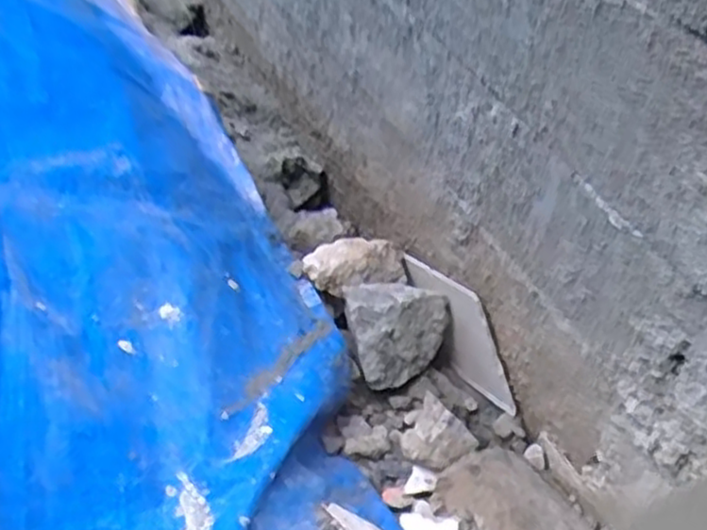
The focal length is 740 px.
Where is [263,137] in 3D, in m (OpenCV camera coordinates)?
(-0.178, -0.254, 1.466)

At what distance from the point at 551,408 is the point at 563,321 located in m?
0.188

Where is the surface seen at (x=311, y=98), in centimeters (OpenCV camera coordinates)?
(-7.5, -29.9, 132.6)

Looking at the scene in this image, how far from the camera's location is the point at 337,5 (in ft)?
3.557

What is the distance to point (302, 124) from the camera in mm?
1415

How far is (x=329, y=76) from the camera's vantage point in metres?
1.219

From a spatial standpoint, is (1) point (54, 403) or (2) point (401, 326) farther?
(2) point (401, 326)

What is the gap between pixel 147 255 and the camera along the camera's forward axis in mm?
1026

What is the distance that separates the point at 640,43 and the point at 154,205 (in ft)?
2.325

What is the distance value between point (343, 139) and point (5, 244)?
606mm

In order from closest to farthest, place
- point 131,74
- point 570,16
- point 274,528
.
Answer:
point 570,16
point 274,528
point 131,74

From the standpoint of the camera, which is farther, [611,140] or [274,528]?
[274,528]

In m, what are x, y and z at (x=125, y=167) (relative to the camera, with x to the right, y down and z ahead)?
(-0.333, -0.142, 1.075)

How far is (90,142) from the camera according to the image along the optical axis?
1055 mm

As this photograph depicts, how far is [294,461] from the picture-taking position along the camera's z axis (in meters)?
1.012

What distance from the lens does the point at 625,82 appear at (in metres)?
0.640

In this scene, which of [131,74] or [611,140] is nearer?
[611,140]

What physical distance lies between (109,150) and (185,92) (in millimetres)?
287

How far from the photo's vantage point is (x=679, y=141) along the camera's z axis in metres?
0.612

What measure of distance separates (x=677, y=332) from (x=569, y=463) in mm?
364

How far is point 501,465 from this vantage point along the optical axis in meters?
1.014

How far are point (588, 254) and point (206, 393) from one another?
1.663 ft

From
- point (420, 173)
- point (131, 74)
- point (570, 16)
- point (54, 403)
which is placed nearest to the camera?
point (570, 16)
